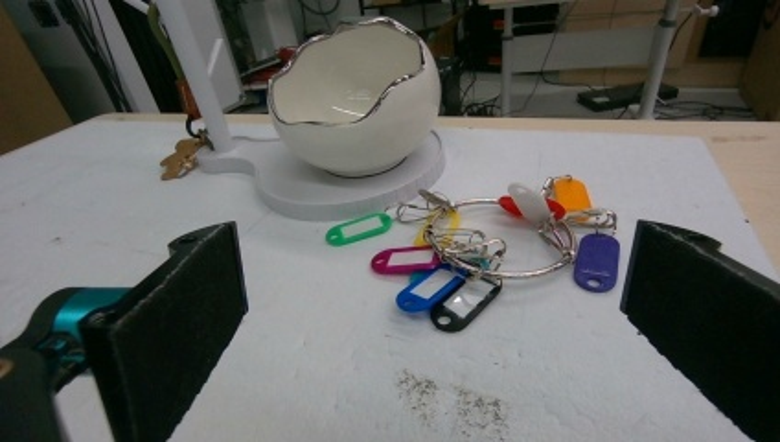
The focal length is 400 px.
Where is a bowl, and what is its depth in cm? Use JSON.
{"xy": [355, 87], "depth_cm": 35.7}
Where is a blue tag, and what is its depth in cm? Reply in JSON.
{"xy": [596, 262], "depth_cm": 22.1}
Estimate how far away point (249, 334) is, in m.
0.22
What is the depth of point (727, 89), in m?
2.03
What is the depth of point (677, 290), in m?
0.08
